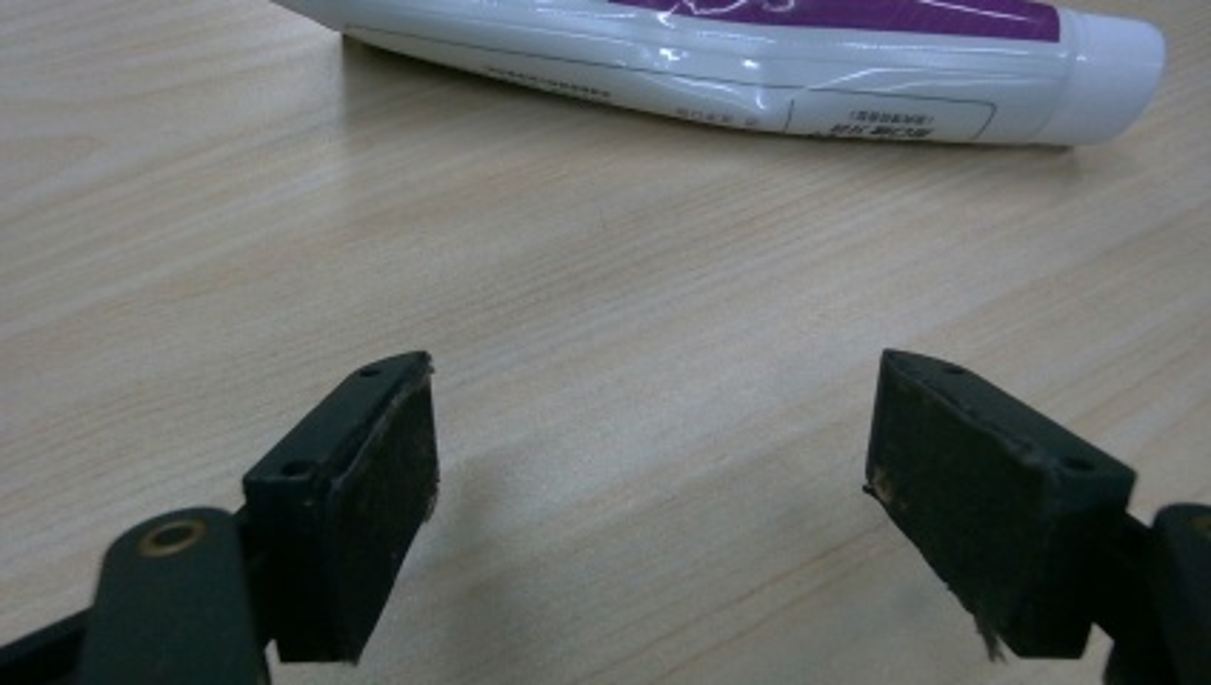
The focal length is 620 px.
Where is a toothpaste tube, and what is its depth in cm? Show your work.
Pixel: (744, 58)
Endpoints: (379, 47), (1161, 78)
Size in the image = sqrt((1161 - 379)^2 + (78 - 47)^2) = 783 px
Real size ≈ 18.6 cm
Distance = focal length * real size / size in the image = 620 * 18.6 / 783 = 14.7 cm
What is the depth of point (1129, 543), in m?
0.065
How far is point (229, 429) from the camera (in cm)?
12.1
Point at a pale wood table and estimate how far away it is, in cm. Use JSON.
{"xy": [432, 258], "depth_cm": 13.8}
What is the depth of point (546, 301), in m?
0.134
